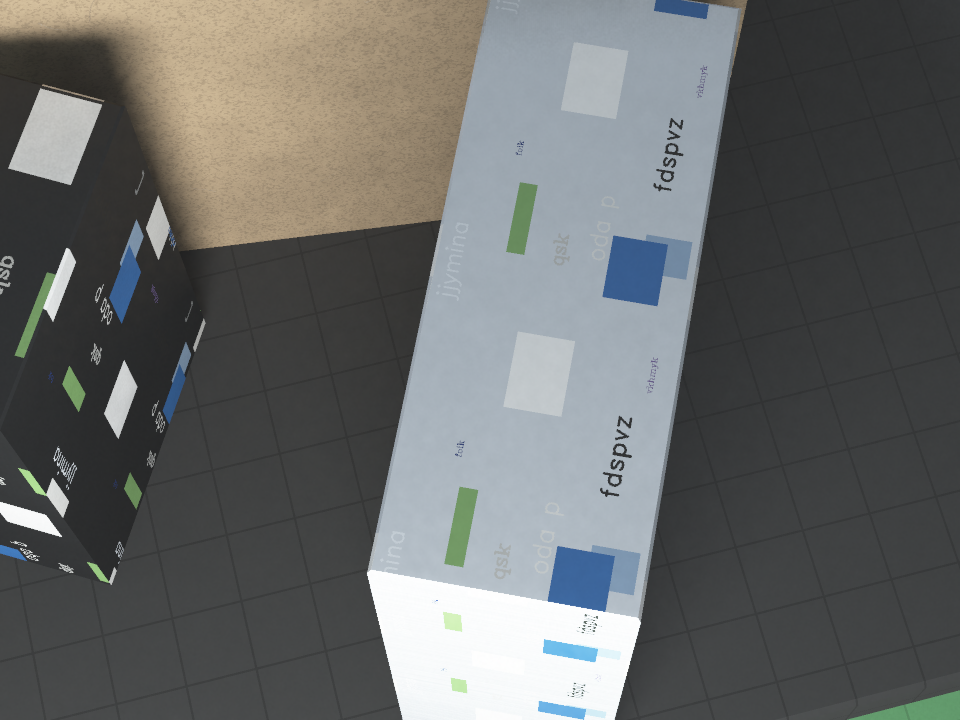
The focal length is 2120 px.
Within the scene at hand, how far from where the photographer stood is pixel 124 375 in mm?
656

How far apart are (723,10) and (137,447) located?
259 mm

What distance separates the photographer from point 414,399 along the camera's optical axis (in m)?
0.51

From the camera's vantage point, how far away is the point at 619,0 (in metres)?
0.55

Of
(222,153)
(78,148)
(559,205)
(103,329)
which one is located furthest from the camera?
(222,153)

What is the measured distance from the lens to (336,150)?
27.21 inches

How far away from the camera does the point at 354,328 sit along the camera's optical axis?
2.429 ft

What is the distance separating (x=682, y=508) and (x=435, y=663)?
0.16 meters

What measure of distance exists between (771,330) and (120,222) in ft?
0.80

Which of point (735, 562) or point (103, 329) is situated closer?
point (103, 329)

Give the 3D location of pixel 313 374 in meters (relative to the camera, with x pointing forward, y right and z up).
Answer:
(0.735, -0.058, -0.005)

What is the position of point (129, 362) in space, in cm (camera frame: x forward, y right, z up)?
(65.7, -10.9, -0.1)

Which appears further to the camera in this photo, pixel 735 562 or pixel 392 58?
pixel 735 562

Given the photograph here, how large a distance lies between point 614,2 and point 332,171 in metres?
0.18

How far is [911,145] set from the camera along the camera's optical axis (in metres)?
0.76

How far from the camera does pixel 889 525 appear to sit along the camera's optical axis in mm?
714

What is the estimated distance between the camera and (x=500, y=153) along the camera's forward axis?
53.1 centimetres

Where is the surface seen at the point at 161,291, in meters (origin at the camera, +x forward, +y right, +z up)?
(0.672, -0.101, 0.022)

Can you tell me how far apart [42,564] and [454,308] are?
251 mm

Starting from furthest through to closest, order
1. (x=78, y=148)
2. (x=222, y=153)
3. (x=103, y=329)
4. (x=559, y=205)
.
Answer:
(x=222, y=153) > (x=103, y=329) > (x=78, y=148) > (x=559, y=205)

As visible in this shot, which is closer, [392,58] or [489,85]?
[489,85]

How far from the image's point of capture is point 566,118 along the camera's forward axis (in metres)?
0.54

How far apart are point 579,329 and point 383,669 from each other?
0.726 ft
